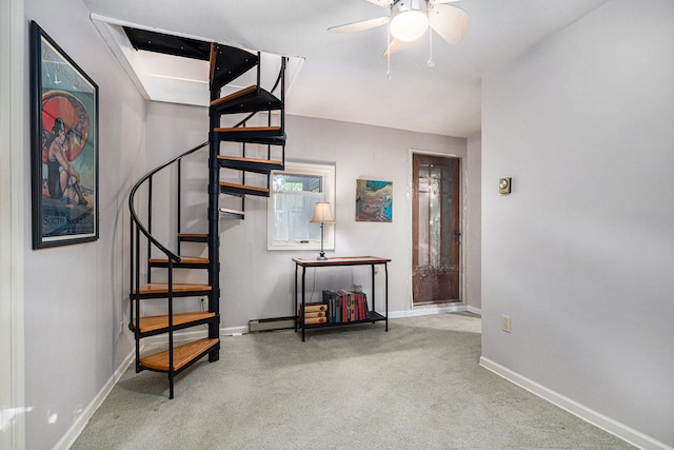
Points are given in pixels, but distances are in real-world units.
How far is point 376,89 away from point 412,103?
0.54 meters

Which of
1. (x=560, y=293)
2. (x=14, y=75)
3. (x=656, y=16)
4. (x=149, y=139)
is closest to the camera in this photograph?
(x=14, y=75)

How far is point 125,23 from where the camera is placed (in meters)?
2.05

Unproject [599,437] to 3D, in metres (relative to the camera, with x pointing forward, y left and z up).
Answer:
(1.70, -1.44, -1.17)

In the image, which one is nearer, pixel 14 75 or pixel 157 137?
pixel 14 75

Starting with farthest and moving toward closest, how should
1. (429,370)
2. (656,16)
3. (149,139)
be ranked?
(149,139), (429,370), (656,16)

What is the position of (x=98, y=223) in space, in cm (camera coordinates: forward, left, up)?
(198, 153, 1)

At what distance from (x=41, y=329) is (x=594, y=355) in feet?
9.67

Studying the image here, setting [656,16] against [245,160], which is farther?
[245,160]

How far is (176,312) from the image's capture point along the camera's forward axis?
3229 mm

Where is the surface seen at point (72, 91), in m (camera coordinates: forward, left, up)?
(1.65, 1.42, 0.71)

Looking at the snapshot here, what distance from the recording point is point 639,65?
5.46 ft

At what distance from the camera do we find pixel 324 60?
2.49 metres

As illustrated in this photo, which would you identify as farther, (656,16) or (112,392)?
(112,392)

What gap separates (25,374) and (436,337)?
315 cm

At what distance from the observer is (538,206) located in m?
2.21

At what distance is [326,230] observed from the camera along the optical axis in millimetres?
3830

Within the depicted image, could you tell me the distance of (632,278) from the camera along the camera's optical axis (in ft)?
5.54

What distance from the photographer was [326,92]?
3.05 metres

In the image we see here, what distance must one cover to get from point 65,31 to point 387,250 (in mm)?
3513

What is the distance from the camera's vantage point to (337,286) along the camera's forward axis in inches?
151

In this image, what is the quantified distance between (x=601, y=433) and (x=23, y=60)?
11.2 feet

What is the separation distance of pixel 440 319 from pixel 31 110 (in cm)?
411
